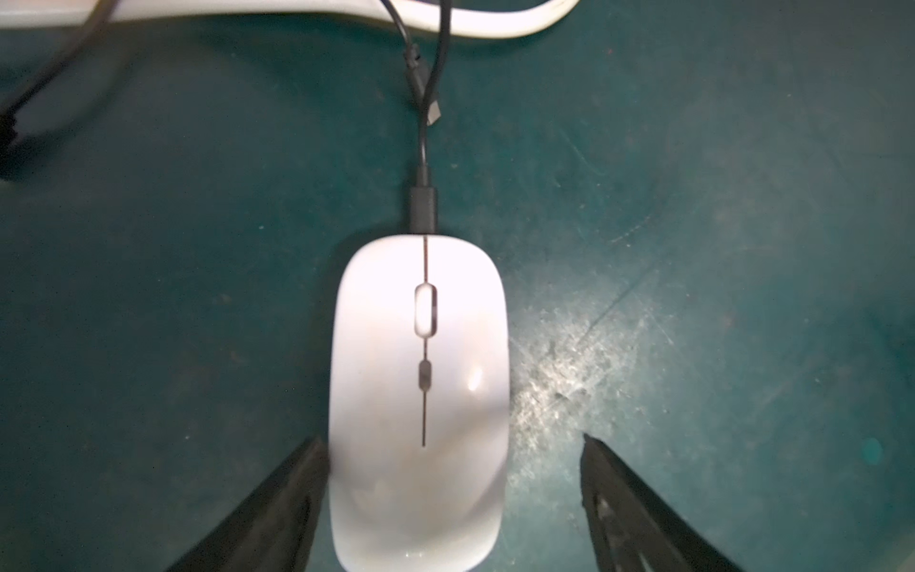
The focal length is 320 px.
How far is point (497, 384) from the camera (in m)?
0.099
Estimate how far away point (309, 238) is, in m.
0.114
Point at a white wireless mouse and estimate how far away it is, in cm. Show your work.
Pixel: (421, 324)
Endpoints: (330, 402), (508, 404)
Span in the image = √((508 − 330)² + (404 − 402)²) = 178 px
Real span ≈ 5.4 cm
Distance = focal length × real span ÷ span in the image = 320 × 5.4 ÷ 178 = 9.7 cm
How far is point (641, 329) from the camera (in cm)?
13.2
